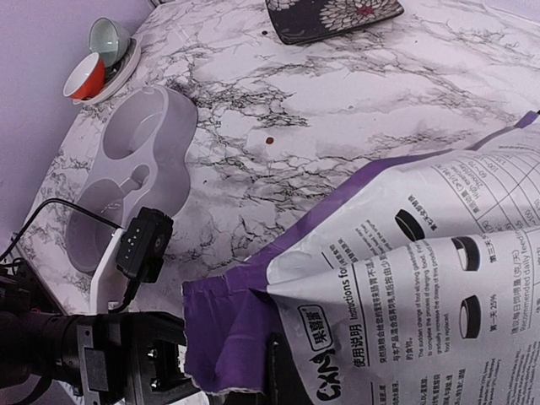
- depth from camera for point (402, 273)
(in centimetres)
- 9 centimetres
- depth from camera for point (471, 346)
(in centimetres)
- 8 centimetres
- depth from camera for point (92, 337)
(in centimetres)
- 14 centimetres
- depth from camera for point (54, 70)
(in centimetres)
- 51 centimetres
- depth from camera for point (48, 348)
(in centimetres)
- 15 centimetres
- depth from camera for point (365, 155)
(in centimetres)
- 30 centimetres
